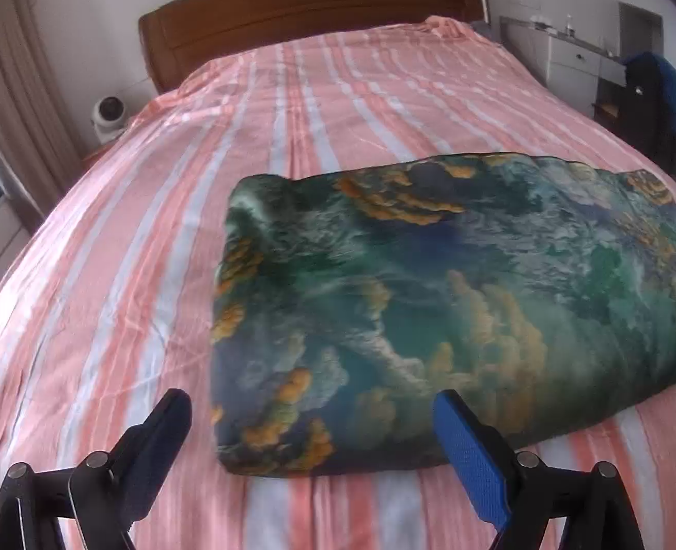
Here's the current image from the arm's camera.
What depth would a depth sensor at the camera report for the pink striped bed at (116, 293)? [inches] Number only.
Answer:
12.2
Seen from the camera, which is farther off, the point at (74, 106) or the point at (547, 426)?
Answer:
point at (74, 106)
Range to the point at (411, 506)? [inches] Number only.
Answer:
5.4
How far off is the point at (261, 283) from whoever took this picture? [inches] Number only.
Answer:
7.7
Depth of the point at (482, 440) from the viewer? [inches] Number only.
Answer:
3.0
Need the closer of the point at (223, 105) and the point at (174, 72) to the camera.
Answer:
point at (223, 105)
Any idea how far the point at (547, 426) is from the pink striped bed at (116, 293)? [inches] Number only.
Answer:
16.7
